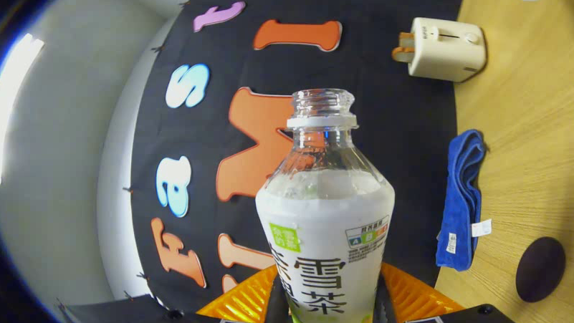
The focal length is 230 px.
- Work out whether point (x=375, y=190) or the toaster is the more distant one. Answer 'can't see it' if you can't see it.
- the toaster
